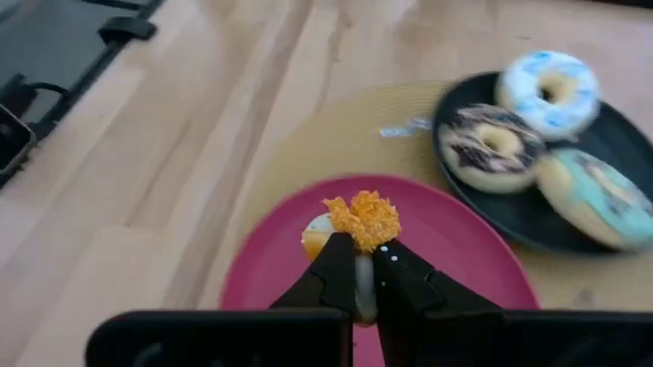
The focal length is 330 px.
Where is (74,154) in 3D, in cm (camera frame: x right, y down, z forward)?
(-21.9, -2.7, 28.2)

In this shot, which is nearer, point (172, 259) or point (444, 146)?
point (172, 259)

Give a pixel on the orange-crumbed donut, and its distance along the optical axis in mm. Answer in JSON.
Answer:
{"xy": [363, 220], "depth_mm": 104}

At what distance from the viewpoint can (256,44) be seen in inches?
14.86

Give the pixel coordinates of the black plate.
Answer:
(520, 226)

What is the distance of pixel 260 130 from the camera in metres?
0.31

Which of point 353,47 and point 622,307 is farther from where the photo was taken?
point 353,47

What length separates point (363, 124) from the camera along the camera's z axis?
31.5 cm

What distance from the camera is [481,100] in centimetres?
31.6

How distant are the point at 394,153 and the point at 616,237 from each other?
0.547 feet

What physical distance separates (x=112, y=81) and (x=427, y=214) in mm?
331

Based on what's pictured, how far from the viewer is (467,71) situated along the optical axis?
1.216 feet

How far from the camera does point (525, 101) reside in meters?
0.29

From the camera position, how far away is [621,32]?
430 mm

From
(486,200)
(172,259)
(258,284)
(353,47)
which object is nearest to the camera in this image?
(258,284)

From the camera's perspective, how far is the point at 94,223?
248mm

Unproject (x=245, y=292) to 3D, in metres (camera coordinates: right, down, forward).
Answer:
(-0.053, 0.067, 0.208)

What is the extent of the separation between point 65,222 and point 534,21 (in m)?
0.56

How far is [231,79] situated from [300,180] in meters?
0.15
